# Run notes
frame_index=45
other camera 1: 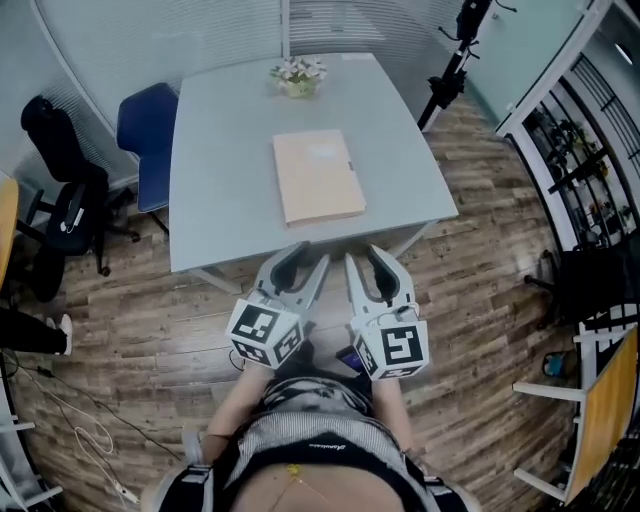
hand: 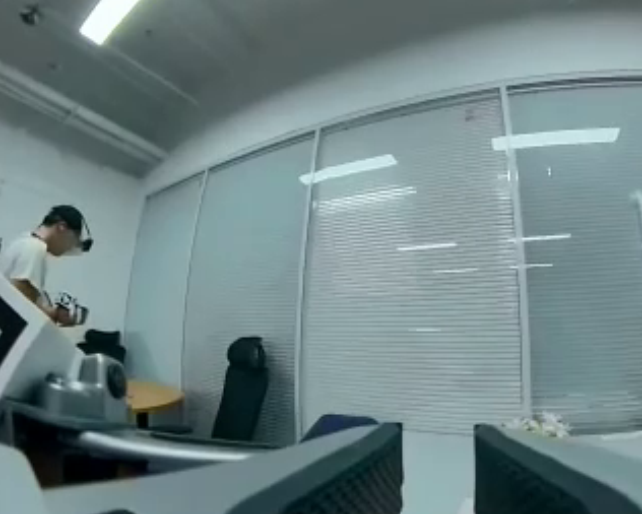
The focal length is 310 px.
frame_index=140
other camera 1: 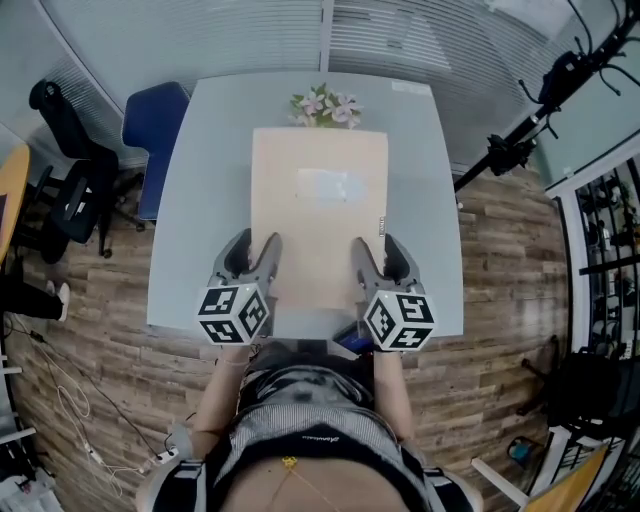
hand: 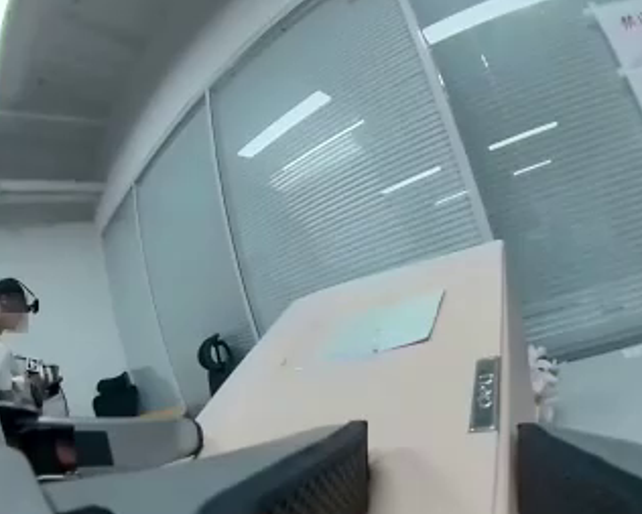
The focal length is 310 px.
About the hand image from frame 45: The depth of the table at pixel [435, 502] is 0.55 m.
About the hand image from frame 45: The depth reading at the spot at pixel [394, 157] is 1.49 m.
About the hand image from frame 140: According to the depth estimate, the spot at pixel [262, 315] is 1.38 m from the camera.
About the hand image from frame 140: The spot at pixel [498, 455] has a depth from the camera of 0.08 m.
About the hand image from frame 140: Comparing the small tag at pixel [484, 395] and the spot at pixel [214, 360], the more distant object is the spot at pixel [214, 360].
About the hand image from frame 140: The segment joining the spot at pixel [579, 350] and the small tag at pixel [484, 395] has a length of 0.81 m.
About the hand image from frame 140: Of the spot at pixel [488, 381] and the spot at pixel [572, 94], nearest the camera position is the spot at pixel [488, 381].
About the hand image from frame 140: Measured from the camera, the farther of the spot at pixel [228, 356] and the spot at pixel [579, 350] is the spot at pixel [228, 356].
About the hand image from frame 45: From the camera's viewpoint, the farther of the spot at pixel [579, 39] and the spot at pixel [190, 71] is the spot at pixel [190, 71].
